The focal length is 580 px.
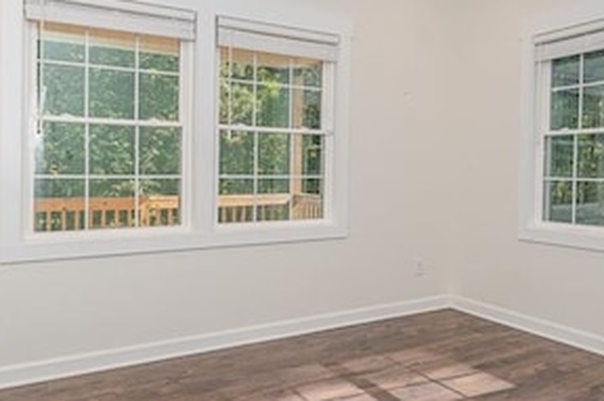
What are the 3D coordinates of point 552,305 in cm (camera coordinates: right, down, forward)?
(180, 75, 391)

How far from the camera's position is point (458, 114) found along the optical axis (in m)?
4.71

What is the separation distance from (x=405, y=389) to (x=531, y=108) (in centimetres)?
227

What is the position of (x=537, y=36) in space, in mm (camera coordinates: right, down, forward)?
(1736, -1196, 3963)

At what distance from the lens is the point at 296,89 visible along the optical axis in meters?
4.26

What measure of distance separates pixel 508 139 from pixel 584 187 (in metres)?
0.71

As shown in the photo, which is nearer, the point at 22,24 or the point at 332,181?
the point at 22,24

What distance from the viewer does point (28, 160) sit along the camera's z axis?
11.3ft

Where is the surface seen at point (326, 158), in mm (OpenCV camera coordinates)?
(214, -320, 4341)

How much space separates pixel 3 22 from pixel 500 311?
12.3 ft

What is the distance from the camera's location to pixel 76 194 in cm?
365

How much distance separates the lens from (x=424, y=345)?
12.6ft

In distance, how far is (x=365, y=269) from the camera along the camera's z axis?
14.7 ft

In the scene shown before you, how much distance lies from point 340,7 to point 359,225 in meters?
1.65

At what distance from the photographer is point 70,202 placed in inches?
143

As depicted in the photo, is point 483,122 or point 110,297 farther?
point 483,122

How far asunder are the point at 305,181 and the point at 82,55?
1664 mm

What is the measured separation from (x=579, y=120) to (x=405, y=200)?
58.1 inches

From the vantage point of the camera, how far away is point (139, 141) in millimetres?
3764

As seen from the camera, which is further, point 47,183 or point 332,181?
point 332,181

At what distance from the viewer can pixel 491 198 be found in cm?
443
